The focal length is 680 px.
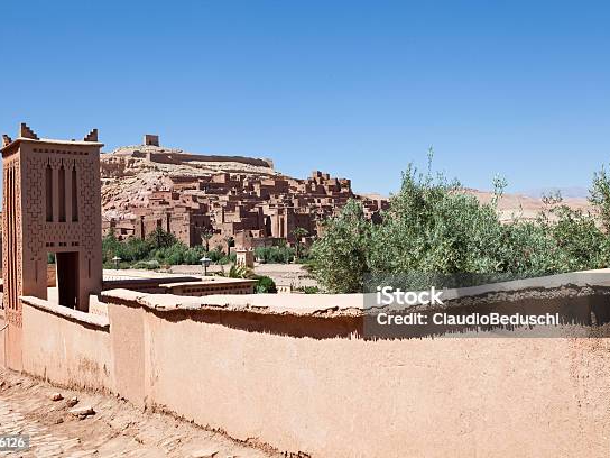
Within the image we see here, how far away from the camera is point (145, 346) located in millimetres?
6110

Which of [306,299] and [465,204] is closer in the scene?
[306,299]

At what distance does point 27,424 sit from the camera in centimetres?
718

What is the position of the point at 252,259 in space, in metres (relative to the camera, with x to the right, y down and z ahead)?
(-3.29, 1.95, 43.11)

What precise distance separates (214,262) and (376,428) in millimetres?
47546

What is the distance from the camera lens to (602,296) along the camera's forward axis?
327 centimetres

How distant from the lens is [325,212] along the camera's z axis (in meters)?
68.9

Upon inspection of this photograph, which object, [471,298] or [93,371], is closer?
[471,298]

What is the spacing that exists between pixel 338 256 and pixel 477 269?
250 cm

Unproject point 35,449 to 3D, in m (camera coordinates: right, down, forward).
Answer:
(-2.42, 1.98, 6.12)

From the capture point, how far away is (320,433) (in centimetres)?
436

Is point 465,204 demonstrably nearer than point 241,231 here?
Yes

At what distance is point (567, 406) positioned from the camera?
324cm

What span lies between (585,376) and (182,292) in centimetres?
919

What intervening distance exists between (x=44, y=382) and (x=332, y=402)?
261 inches

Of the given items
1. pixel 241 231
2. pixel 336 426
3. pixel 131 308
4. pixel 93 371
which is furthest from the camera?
pixel 241 231

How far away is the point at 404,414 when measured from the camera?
3.86 m

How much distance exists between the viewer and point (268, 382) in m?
4.73

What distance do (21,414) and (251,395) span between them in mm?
4195

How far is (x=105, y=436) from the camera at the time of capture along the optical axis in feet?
20.1

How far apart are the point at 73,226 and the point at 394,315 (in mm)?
8856

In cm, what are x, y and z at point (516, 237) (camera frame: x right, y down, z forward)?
(275, 11, 890)

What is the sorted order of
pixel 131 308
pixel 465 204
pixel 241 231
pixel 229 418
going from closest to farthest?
1. pixel 229 418
2. pixel 131 308
3. pixel 465 204
4. pixel 241 231
